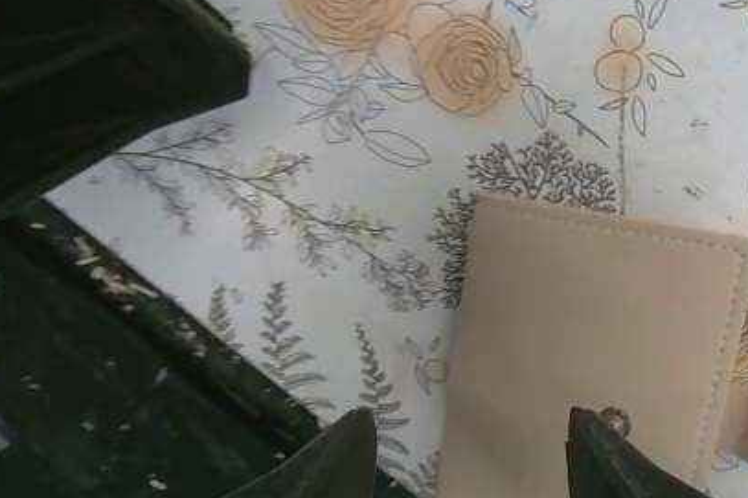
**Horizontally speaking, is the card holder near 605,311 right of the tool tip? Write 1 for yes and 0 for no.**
1

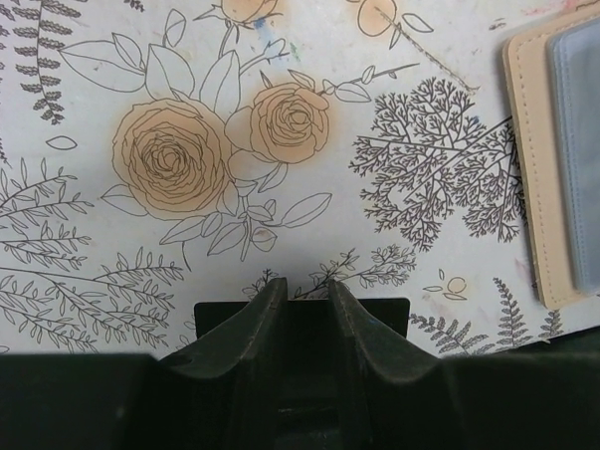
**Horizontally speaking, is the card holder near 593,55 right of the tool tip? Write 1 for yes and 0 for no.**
1

